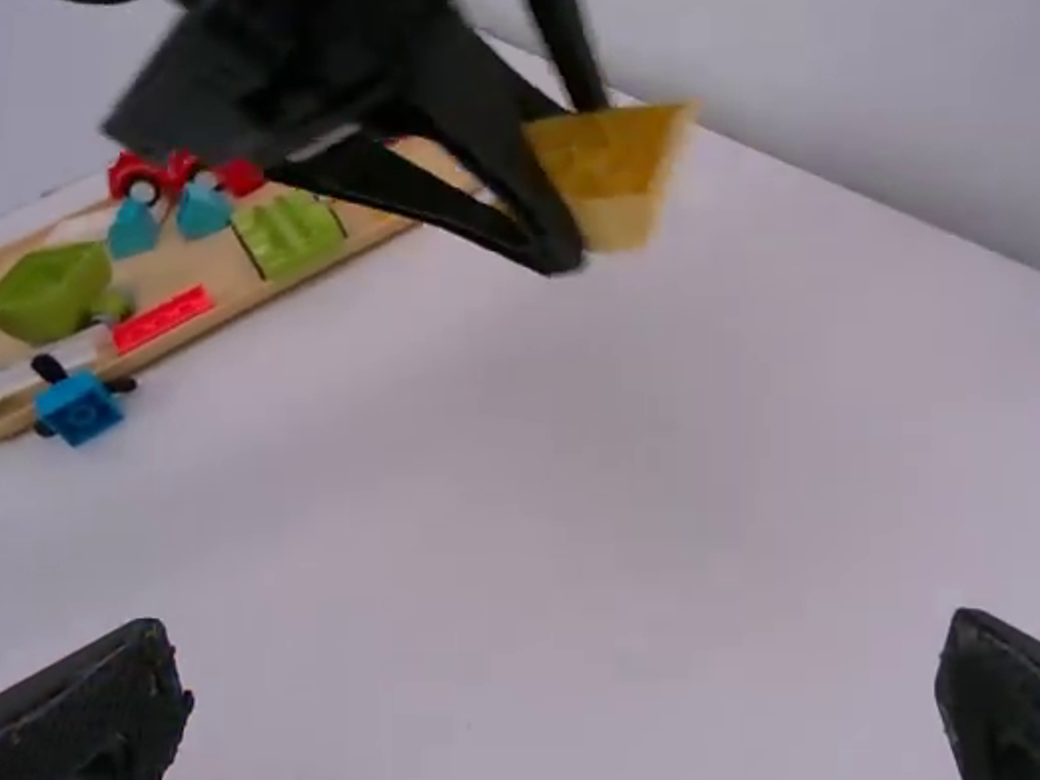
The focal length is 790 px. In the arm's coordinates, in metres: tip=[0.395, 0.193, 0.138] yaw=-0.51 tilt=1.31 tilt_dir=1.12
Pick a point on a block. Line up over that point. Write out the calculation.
Block: pixel (615, 166)
Spot straight below the gripper: below the image
Error right in the image ≈ 0.014 m
Error up in the image ≈ 0.122 m
Image right, in the arm's axes = (cos(yaw), sin(yaw)) = (cos(-0.51), sin(-0.51)) = (0.873, -0.488)
Image up, in the arm's axes = (-sin(yaw), cos(yaw)) = (0.488, 0.873)
Move = error right × image right + error up × image up = 0.014 × (0.873, -0.488) + 0.122 × (0.488, 0.873) = (0.072, 0.100) m
New position = tip + move = (0.395, 0.193) + (0.072, 0.100) = (0.467, 0.293) m
Length of the move = √(0.072² + 0.100²) = 0.123 m
Lined up before the move (within 0.02 m)? 0.123 ≥ 0.02, so no
